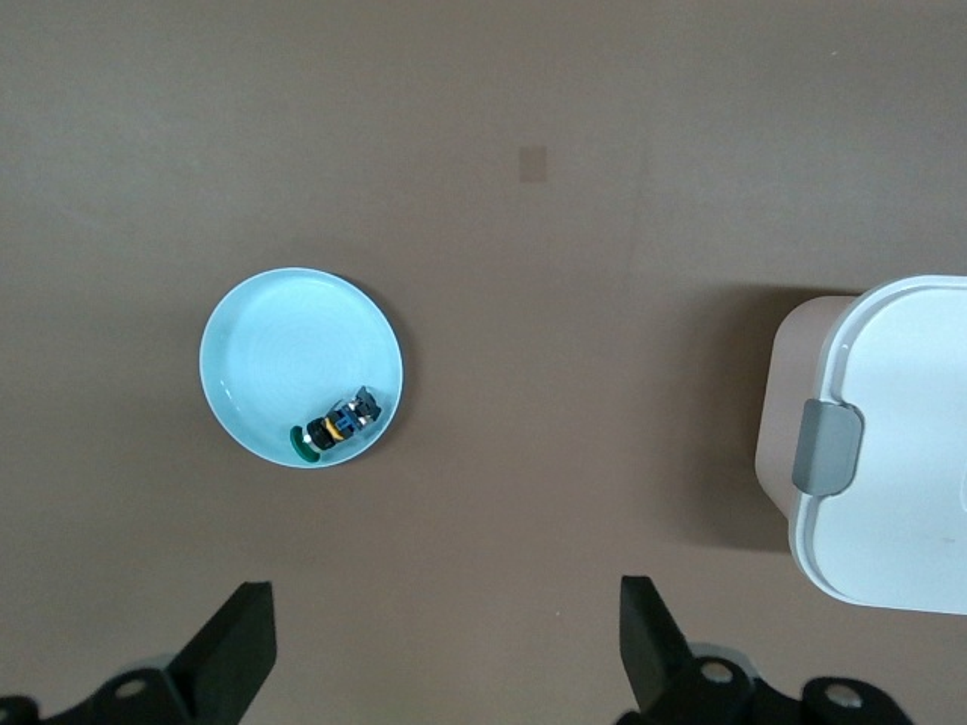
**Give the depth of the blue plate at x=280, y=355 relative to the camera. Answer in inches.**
Approx. 21.2 inches.

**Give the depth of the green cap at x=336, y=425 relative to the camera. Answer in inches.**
Approx. 20.0 inches.

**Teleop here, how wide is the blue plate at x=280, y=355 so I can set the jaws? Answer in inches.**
Approx. 7.3 inches.

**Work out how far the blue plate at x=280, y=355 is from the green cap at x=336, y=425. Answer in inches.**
Approx. 3.6 inches.

